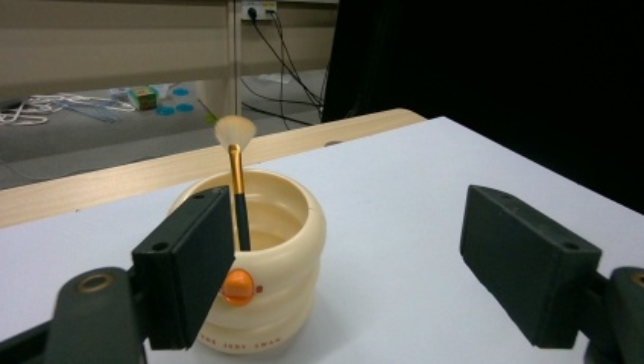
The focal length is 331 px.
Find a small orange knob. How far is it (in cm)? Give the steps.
Pixel: (239, 287)
Endpoints: (225, 300), (250, 276)
Size in the image = √((250 - 225)² + (300 - 276)²) = 35 px
Physical size ≈ 1.9 cm
Depth = focal length × physical size / size in the image = 331 × 1.9 / 35 = 18.0 cm
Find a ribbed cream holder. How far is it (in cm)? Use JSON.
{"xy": [258, 269], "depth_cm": 17.8}
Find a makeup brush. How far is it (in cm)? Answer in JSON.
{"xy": [238, 183], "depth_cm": 23.0}
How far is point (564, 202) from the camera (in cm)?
45.2
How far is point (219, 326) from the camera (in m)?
0.211
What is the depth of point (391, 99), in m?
1.451
